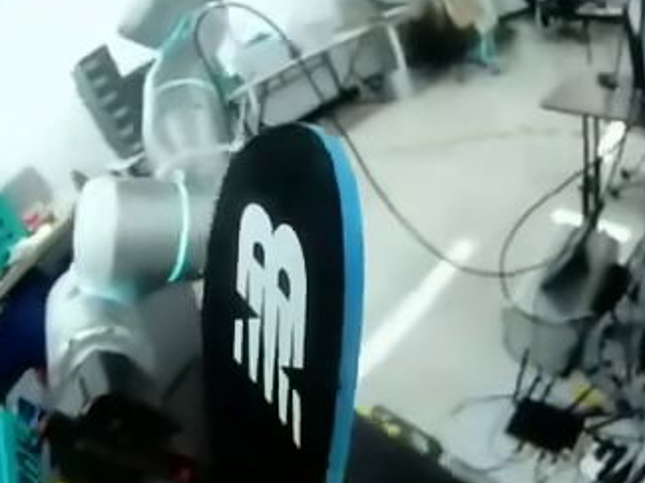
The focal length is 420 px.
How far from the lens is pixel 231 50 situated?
290.9cm

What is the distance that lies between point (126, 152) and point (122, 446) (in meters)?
2.66

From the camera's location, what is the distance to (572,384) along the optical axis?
0.96 m

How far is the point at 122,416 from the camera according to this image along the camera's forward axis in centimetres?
23.0

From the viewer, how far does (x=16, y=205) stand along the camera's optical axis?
2.36m

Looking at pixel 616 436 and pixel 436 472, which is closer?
pixel 436 472

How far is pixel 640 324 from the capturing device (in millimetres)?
814

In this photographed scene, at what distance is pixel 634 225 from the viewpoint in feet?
4.97

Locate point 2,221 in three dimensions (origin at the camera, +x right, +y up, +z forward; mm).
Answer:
(-1947, 248, 2058)

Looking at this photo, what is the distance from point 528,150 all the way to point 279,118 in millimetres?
2116

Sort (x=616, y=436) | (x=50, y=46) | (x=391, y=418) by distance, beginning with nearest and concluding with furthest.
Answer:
1. (x=616, y=436)
2. (x=391, y=418)
3. (x=50, y=46)

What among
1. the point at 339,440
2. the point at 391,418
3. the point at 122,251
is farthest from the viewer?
the point at 391,418

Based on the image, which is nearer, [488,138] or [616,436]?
[616,436]

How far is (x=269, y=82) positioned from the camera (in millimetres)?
3464

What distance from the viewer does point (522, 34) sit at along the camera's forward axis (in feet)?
13.94

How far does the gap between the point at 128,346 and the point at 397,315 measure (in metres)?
1.38

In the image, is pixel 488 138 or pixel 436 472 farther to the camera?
pixel 488 138

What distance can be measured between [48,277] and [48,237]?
1.682 ft

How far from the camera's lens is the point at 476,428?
1.01m

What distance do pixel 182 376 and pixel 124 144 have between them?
2.26m

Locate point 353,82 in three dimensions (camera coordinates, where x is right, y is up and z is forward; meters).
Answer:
(0.291, 1.580, 3.926)

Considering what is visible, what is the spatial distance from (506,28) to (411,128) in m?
2.60

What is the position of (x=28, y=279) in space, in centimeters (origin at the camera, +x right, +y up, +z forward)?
(-188.7, -13.4, 223.7)
